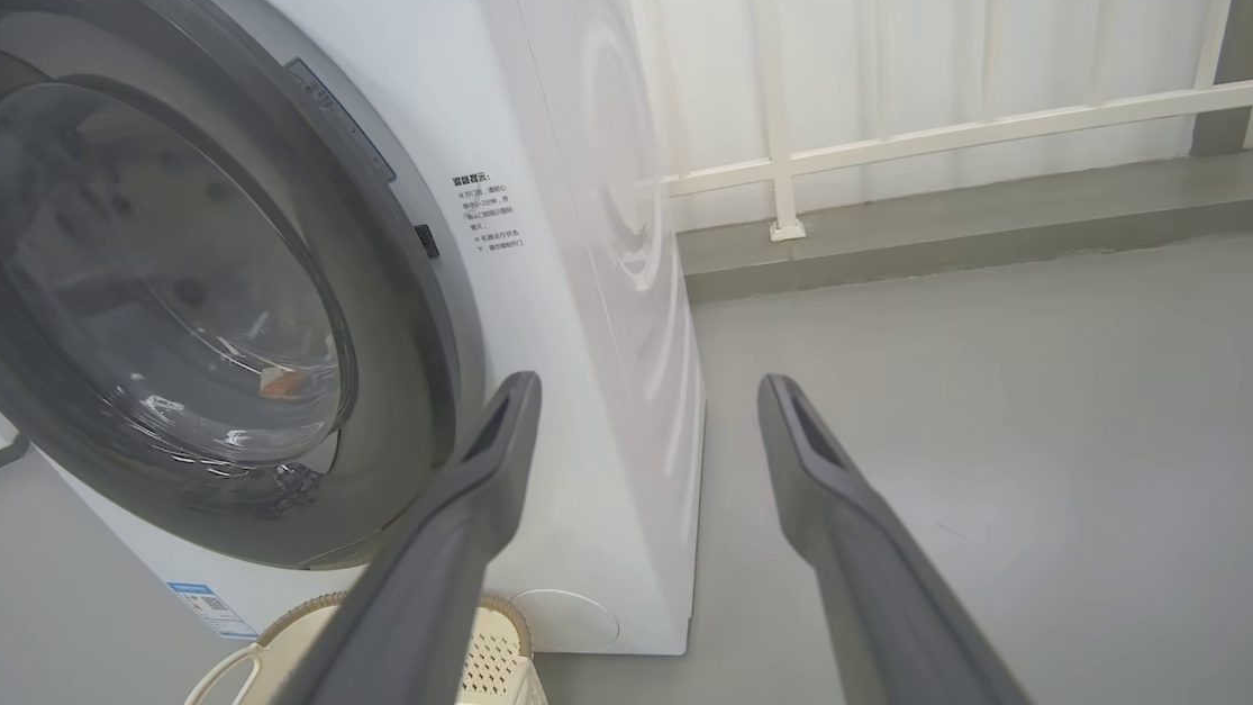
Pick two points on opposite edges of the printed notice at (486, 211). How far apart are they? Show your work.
Real size: about 4.6 cm
Edge pixels: (478, 172), (495, 252)
Apparent size = sqrt((495 - 478)^2 + (252 - 172)^2) = 82 px
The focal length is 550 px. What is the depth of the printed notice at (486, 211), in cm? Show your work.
Depth = focal length * real size / apparent size = 550 * 4.6 / 82 = 30.9 cm
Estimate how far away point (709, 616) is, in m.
0.549
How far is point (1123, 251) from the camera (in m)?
0.920
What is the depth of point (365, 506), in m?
0.385
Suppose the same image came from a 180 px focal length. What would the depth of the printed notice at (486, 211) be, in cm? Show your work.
Depth = focal length * real size / apparent size = 180 * 4.6 / 82 = 10.1 cm
